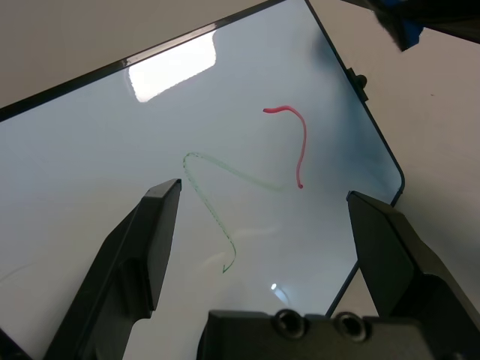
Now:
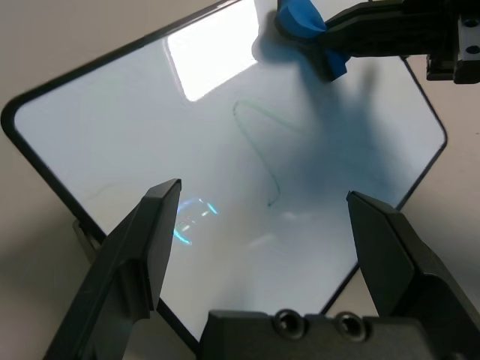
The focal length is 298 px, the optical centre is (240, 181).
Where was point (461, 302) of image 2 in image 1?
on the gripper
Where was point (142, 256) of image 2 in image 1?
on the gripper
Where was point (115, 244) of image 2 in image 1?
on the gripper
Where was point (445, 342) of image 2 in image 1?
on the gripper
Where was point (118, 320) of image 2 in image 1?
on the gripper
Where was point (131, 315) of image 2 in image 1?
on the gripper
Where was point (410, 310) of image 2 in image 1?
on the gripper
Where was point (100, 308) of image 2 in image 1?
on the gripper
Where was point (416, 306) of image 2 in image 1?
on the gripper
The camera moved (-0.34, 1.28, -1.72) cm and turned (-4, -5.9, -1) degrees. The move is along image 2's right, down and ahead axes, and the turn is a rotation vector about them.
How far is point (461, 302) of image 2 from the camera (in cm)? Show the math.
Match in image 1: it moves with the camera, so can't triangulate
Depth ≈ 7.0 cm
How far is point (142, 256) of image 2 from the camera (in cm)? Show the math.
Match in image 1: it moves with the camera, so can't triangulate
Depth ≈ 7.8 cm
